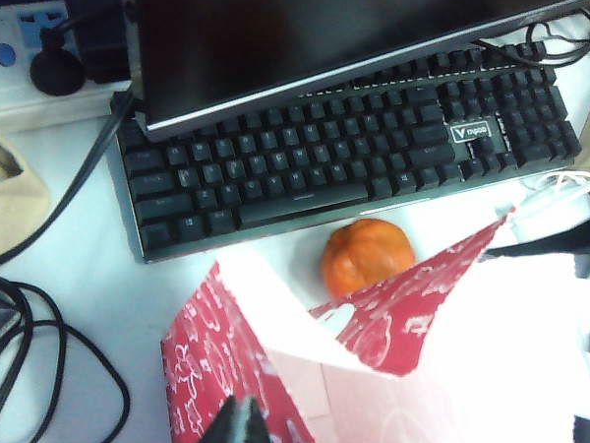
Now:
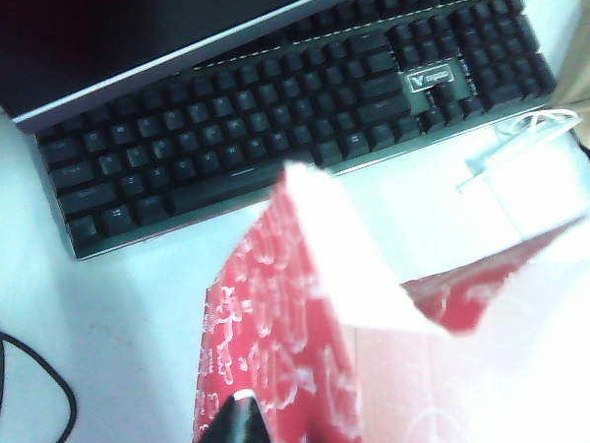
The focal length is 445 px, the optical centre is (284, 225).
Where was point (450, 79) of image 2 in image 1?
[489, 134]
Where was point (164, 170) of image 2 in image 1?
[235, 188]
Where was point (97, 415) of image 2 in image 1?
[149, 414]
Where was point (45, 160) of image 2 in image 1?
[128, 168]
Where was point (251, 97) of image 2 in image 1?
[316, 131]
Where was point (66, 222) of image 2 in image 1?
[141, 226]
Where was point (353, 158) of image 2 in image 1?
[402, 195]
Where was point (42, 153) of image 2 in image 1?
[126, 160]
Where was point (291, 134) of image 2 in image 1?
[349, 168]
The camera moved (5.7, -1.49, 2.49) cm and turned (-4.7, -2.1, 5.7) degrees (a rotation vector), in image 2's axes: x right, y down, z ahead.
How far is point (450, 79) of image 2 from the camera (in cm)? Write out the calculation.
Match in image 1: (489, 134)
Lens distortion: small
Without the rotation = (489, 134) rotated by (4.7, 2.1, -5.7) degrees = (502, 72)
Shift in x = 502 - 450 = 52 px
Pixels from centre = 502 - 284 = 218 px
Depth = (focal length * move right - pixels from centre * move ahead) / shift = (445 * 5.7 - 218 * 2.49) / 52 = (2536.5 - 542.82) / 52 = 1993.68 / 52 = 38.3 cm
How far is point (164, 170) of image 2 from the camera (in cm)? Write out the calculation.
Match in image 1: (235, 188)
Lens distortion: small
Without the rotation = (235, 188) rotated by (4.7, 2.1, -5.7) degrees = (246, 155)
Shift in x = 246 - 164 = 82 px
Pixels from centre = 246 - 284 = -38 px
Depth = (focal length * move right - pixels from centre * move ahead) / shift = (445 * 5.7 - (-38) * 2.49) / 82 = (2536.5 - (-94.62)) / 82 = 2631.12 / 82 = 32.1 cm
